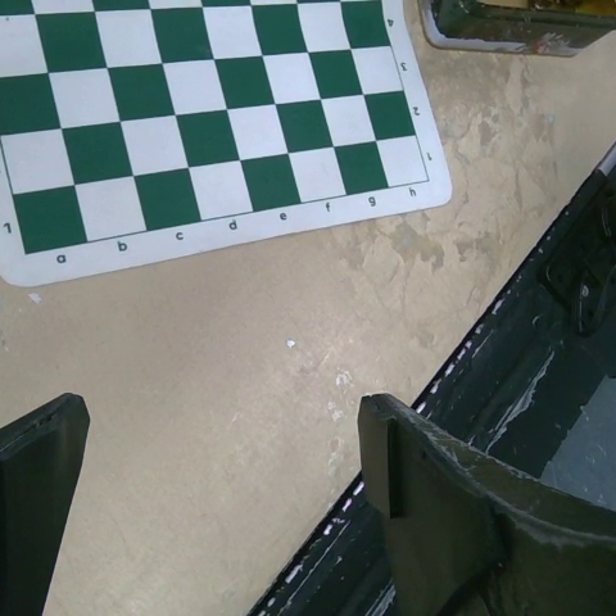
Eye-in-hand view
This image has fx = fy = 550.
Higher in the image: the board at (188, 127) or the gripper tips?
The board at (188, 127)
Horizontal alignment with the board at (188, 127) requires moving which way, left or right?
Left
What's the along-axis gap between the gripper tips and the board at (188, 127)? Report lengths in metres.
About 0.260 metres
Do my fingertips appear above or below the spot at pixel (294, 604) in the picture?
Above
